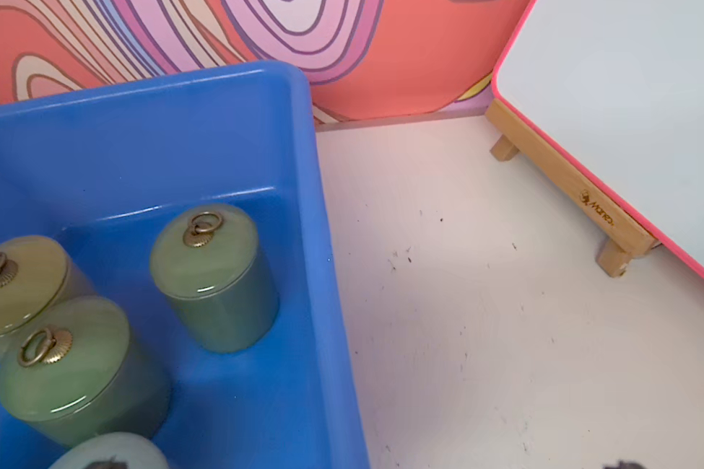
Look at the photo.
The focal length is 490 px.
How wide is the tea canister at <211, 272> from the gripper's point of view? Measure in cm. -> 7.2
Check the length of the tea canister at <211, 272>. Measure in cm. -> 11.0
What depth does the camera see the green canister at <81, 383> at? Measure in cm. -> 29.5
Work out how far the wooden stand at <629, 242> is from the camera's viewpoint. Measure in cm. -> 38.9
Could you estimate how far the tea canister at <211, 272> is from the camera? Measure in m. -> 0.341
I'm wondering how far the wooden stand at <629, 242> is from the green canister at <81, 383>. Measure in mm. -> 402
